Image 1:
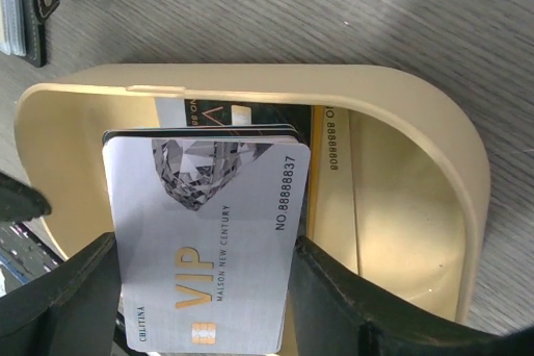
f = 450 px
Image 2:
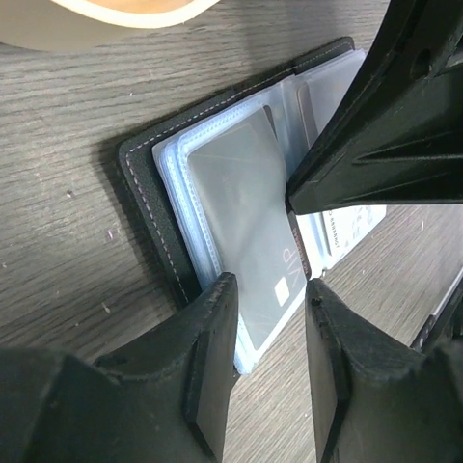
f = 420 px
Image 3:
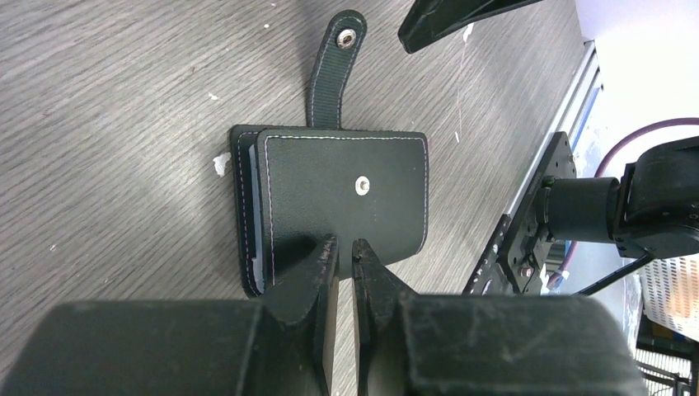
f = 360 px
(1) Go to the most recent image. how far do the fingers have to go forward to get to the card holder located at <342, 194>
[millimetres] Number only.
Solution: 22
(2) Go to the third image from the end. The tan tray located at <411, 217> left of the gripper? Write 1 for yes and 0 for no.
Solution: 0
